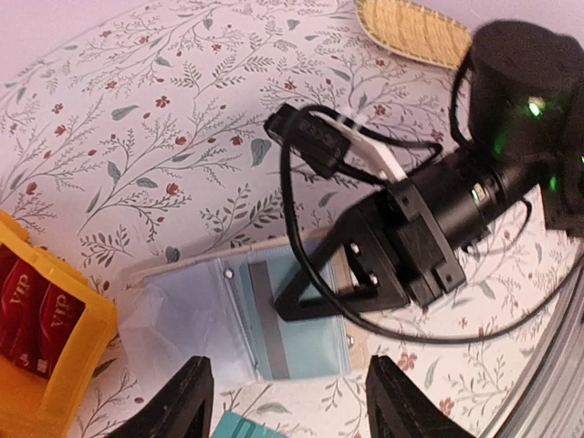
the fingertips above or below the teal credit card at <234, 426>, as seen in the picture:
above
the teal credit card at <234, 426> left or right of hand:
left
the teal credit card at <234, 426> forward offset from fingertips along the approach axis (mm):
47
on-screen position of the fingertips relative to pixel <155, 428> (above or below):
above
